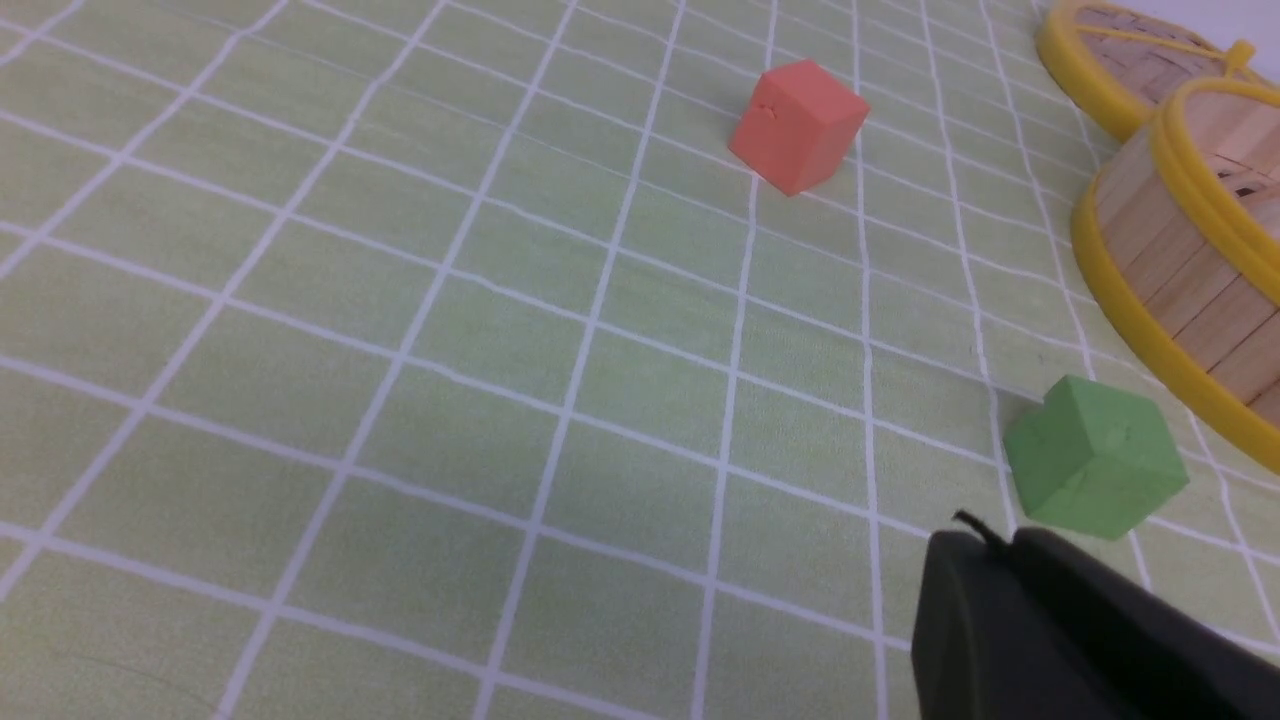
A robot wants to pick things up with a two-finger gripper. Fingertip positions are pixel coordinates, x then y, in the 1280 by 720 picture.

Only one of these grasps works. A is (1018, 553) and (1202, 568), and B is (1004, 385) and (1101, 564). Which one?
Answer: B

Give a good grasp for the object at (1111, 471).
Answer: [[996, 367], [1145, 595]]

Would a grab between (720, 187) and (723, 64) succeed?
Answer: No

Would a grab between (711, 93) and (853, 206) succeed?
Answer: Yes

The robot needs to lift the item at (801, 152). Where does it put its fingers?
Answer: [[739, 104], [841, 187]]

